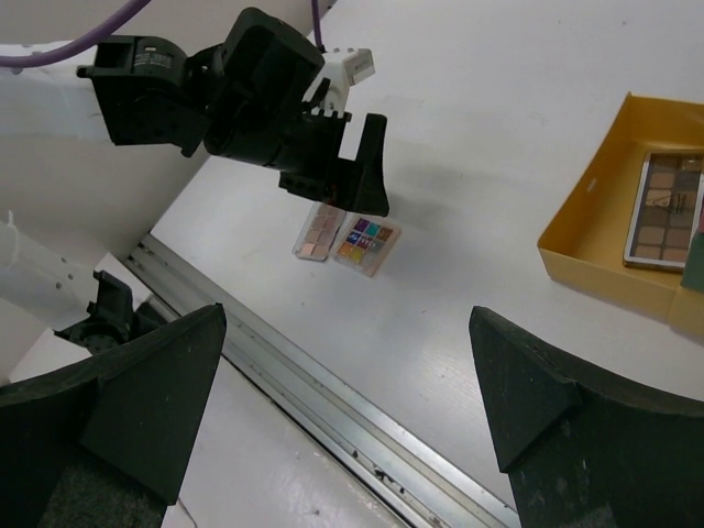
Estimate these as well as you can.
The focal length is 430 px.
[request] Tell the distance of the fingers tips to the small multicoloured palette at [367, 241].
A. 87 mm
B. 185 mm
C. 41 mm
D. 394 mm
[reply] D
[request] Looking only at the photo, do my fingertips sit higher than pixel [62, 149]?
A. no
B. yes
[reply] A
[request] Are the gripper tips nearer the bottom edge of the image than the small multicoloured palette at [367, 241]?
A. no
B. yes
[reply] B
